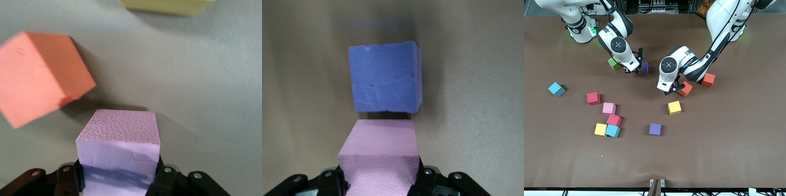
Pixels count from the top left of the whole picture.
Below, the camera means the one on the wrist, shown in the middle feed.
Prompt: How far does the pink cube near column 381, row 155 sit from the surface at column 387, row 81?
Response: Approx. 0.057 m.

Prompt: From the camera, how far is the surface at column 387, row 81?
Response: Approx. 0.130 m.

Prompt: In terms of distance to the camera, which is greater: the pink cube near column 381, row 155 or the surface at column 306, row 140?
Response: The surface at column 306, row 140.

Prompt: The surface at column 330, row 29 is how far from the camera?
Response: Approx. 0.196 m.

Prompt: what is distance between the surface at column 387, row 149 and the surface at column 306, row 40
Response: Approx. 0.183 m.

